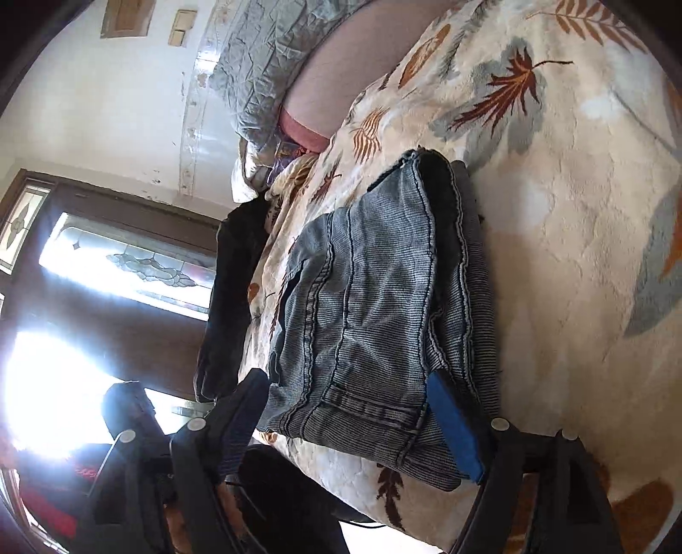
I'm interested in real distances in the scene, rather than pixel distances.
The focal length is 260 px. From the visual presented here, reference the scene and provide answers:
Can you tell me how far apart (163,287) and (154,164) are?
2.269ft

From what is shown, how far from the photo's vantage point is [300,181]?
666 mm

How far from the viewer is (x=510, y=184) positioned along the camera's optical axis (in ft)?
0.396

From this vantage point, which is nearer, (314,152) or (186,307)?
(314,152)

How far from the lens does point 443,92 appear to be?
0.631ft

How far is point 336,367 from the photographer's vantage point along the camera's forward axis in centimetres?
16.3

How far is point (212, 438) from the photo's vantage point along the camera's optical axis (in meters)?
0.066

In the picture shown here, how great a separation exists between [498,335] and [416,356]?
43 millimetres

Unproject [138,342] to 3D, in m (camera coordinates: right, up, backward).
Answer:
(-0.985, -0.202, -0.952)

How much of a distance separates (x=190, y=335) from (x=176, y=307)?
0.557 ft

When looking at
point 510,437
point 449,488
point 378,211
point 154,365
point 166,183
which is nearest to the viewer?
point 510,437

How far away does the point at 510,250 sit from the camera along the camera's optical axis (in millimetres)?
116

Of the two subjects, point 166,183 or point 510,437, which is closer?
point 510,437

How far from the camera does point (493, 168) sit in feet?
0.440

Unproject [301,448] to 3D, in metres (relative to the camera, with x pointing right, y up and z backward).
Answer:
(-0.051, -0.172, -0.267)

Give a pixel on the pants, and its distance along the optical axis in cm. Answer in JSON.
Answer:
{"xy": [375, 315], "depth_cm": 15.4}

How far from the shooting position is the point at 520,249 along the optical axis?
110 mm

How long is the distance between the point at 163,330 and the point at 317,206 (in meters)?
1.061
